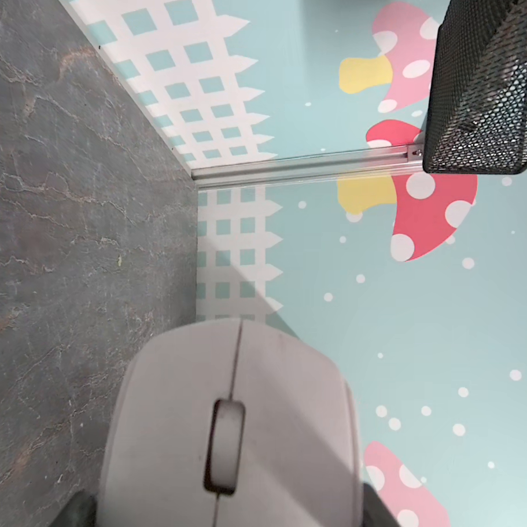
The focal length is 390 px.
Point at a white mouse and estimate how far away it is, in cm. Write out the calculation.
Location: (228, 520)
Edges: (101, 482), (361, 489)
Size in the image = √((361 − 101)² + (489 − 482)²) = 260 px
True size ≈ 5.2 cm
Distance from the camera = focal length × true size ÷ size in the image = 390 × 5.2 ÷ 260 = 7.8 cm
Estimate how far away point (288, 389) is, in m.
0.081
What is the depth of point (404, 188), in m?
0.709
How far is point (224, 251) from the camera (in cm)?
78.3
